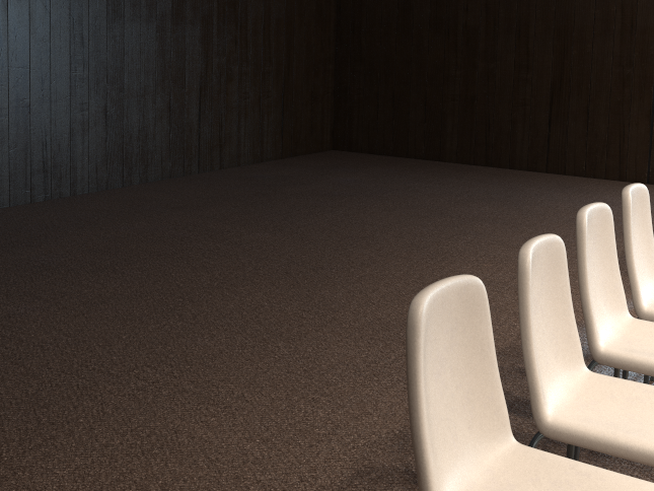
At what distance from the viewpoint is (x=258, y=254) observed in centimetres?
594

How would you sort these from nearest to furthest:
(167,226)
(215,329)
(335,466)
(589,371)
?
(589,371), (335,466), (215,329), (167,226)

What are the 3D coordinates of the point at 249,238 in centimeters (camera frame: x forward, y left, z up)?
(636, 55, 5)

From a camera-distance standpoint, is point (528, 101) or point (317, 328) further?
point (528, 101)

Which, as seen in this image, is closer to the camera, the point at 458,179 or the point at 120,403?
the point at 120,403

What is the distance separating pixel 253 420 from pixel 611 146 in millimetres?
7065

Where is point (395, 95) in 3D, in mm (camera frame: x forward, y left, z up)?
(10705, -841, 1817)

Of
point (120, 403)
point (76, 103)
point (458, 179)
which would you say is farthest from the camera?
point (458, 179)

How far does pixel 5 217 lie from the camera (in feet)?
22.3

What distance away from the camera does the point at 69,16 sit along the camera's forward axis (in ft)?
24.1

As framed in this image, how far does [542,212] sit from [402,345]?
3.74m

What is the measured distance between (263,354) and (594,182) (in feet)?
20.4

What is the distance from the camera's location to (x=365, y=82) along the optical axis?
1089 cm

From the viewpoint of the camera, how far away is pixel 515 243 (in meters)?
6.47

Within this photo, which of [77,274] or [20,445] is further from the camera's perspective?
[77,274]

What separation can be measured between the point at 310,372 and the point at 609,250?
1.41 meters

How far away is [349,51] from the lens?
35.8 ft

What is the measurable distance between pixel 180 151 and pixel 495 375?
700cm

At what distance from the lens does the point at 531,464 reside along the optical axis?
7.12 ft

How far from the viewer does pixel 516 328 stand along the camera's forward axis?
15.2ft

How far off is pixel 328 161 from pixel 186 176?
1958mm

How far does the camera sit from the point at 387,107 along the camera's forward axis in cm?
1079

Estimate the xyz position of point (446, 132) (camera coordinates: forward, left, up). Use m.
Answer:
(10.44, -1.41, 1.33)
